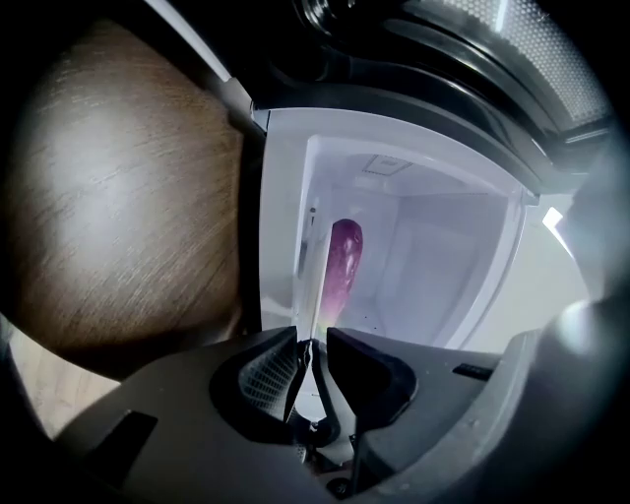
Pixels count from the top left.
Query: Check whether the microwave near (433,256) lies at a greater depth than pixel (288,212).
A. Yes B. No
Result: A
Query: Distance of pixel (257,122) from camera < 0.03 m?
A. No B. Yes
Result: A
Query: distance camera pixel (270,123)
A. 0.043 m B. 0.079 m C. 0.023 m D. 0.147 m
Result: B
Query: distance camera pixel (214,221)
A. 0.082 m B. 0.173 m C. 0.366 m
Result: A
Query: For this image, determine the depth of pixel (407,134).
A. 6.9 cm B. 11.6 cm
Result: A
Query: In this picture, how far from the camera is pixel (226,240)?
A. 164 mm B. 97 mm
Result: B
